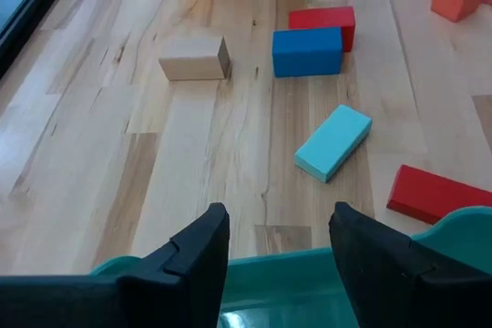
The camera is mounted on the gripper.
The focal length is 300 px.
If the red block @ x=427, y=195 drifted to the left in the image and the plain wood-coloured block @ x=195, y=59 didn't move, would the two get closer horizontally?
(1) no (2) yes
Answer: 2
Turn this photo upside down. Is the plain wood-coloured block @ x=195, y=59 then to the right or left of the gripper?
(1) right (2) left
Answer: 1
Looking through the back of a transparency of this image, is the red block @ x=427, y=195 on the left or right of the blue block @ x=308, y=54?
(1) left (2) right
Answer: 1
